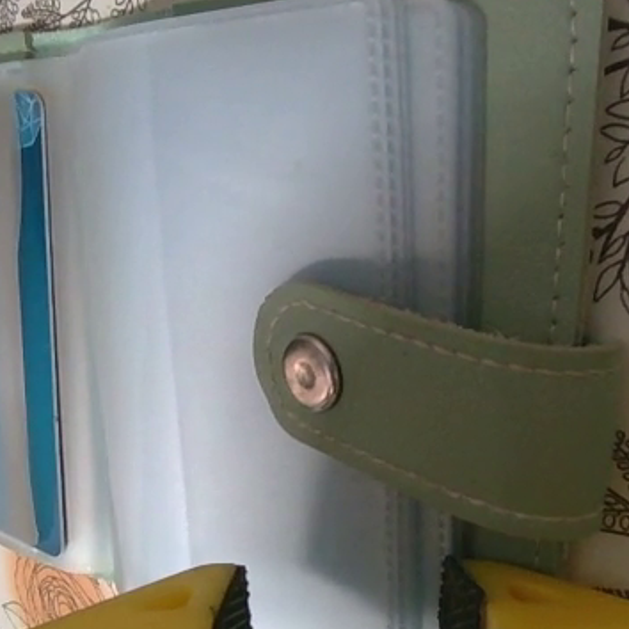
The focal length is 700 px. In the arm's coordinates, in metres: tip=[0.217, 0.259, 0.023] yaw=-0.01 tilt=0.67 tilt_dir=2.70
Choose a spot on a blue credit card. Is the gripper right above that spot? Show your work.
Blue credit card: pixel (34, 256)
Where the gripper would land: (361, 583)
Gap right in the picture ≈ -0.065 m
Gap up in the picture ≈ 0.043 m
Picture right, in the arm's axes = (cos(yaw), sin(yaw)) = (cos(-0.01), sin(-0.01)) = (1.000, -0.010)
Picture up, in the arm's axes = (-sin(yaw), cos(yaw)) = (0.010, 1.000)
Move = gap right × picture right + gap up × picture up = -0.065 × (1.000, -0.010) + 0.043 × (0.010, 1.000) = (-0.065, 0.044) m
New position = tip + move = (0.217, 0.259) + (-0.065, 0.044) = (0.152, 0.303) m
Length of the move = √((-0.065)² + 0.044²) = 0.078 m
Lined up (within 0.02 m)? 0.078 ≥ 0.02, so no
